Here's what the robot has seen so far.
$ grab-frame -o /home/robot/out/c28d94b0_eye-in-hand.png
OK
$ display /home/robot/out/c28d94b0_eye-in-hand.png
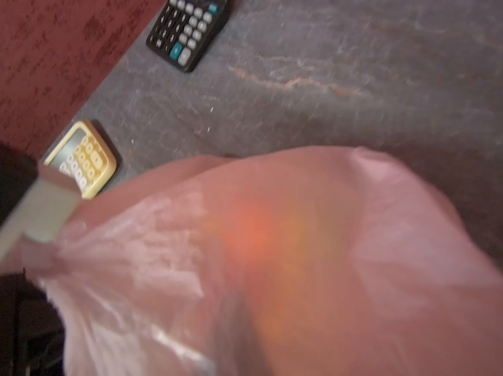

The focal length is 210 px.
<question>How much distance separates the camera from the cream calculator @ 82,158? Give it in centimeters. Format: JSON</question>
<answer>{"value_cm": 31.4}</answer>
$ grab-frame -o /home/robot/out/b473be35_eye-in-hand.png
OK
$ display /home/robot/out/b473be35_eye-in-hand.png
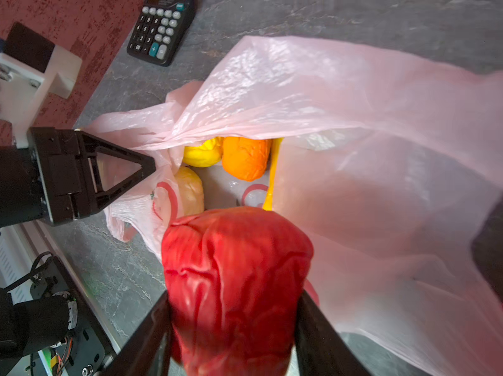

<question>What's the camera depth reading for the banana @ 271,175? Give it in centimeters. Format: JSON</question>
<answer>{"value_cm": 21.8}</answer>
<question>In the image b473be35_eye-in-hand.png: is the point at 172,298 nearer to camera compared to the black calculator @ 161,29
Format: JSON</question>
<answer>{"value": true}</answer>
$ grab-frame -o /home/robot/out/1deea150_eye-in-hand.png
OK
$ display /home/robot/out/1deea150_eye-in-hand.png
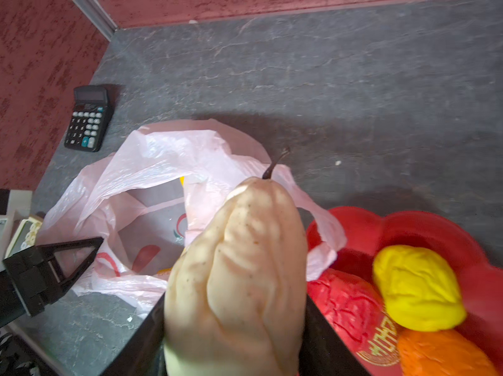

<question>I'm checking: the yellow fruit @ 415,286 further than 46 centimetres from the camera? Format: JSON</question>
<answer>{"value": false}</answer>
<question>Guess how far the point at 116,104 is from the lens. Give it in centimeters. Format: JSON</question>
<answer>{"value_cm": 48.6}</answer>
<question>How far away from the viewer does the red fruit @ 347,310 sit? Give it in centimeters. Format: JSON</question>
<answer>{"value_cm": 21.7}</answer>
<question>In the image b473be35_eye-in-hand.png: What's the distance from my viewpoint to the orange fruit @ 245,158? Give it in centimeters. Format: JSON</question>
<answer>{"value_cm": 21.7}</answer>
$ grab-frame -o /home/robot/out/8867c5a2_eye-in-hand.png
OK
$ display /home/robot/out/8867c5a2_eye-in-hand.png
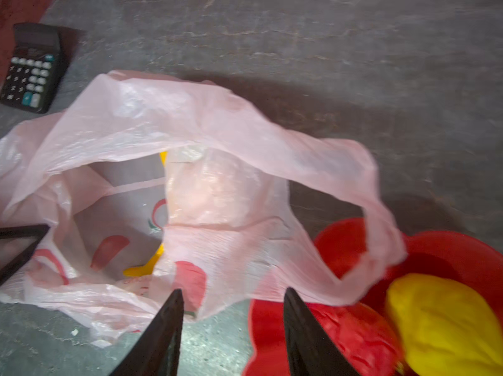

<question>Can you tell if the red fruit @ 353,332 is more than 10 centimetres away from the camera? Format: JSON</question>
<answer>{"value": true}</answer>
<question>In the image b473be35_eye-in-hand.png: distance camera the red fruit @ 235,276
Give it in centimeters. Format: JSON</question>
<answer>{"value_cm": 7.3}</answer>
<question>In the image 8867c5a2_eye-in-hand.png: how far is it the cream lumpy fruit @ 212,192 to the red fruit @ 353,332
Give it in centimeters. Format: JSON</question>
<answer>{"value_cm": 14.7}</answer>
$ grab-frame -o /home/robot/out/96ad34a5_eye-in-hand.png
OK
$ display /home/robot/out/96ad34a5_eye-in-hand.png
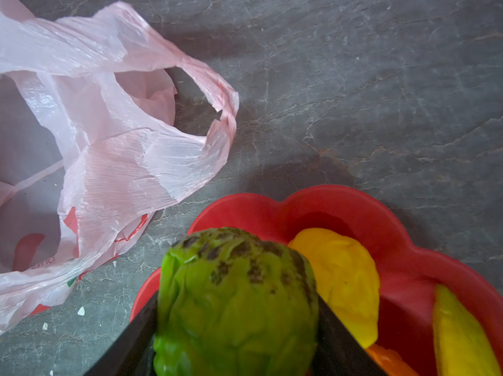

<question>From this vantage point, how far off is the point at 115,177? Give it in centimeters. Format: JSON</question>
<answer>{"value_cm": 15.4}</answer>
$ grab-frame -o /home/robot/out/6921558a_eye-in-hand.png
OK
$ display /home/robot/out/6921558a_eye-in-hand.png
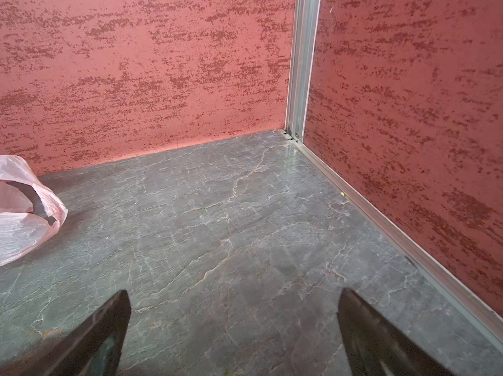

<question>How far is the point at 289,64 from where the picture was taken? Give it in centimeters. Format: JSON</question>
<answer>{"value_cm": 44.6}</answer>
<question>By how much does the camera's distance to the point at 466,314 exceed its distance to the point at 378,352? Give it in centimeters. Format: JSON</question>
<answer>{"value_cm": 12.2}</answer>
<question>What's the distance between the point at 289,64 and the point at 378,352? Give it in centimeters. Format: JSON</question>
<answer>{"value_cm": 47.4}</answer>
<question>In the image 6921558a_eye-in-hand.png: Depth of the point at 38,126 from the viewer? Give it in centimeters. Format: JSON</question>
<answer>{"value_cm": 34.0}</answer>
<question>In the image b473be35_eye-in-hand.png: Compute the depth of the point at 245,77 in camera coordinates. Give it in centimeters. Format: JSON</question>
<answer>{"value_cm": 14.7}</answer>
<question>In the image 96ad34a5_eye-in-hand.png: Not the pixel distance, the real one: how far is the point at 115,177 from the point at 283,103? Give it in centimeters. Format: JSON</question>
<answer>{"value_cm": 17.5}</answer>
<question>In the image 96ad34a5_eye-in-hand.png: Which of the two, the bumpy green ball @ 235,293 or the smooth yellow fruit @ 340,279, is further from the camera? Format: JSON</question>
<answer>{"value": "smooth yellow fruit"}</answer>
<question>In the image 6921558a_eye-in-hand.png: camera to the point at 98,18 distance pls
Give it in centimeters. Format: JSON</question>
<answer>{"value_cm": 29.7}</answer>
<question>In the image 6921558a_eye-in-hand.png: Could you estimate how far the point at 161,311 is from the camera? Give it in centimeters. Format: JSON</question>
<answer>{"value_cm": 19.2}</answer>
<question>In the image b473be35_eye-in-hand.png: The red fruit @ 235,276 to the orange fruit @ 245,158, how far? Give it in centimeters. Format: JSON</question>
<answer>{"value_cm": 15.5}</answer>
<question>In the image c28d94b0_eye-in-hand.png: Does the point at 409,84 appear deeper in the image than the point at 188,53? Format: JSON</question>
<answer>{"value": false}</answer>
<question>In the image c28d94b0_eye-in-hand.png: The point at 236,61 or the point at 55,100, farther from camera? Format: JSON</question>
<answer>{"value": "point at 55,100"}</answer>
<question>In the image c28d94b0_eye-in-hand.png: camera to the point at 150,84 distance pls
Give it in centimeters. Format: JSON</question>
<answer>{"value_cm": 34.4}</answer>
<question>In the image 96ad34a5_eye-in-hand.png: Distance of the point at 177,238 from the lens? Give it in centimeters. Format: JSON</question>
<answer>{"value_cm": 21.6}</answer>
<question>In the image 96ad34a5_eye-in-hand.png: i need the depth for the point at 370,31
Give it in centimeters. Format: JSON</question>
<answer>{"value_cm": 23.1}</answer>
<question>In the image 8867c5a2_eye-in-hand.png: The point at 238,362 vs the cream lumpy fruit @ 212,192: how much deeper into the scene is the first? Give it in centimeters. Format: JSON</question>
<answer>{"value_cm": 4.4}</answer>
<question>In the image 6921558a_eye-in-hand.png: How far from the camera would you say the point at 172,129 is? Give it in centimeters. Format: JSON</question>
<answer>{"value_cm": 43.2}</answer>
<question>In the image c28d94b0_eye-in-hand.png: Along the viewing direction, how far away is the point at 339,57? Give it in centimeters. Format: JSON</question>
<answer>{"value_cm": 27.3}</answer>
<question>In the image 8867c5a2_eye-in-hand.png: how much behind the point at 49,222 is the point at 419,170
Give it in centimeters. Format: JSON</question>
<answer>{"value_cm": 5.3}</answer>
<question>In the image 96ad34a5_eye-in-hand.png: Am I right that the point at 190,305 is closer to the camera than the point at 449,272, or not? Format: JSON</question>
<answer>{"value": true}</answer>
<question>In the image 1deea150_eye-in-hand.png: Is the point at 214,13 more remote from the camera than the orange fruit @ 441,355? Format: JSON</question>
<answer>{"value": true}</answer>
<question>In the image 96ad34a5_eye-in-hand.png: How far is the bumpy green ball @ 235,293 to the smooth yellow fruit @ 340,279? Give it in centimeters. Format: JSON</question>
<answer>{"value_cm": 8.7}</answer>
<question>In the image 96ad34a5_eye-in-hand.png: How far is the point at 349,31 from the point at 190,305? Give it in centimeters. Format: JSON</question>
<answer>{"value_cm": 28.2}</answer>
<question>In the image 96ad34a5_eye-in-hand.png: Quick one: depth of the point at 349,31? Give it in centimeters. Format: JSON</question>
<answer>{"value_cm": 23.4}</answer>
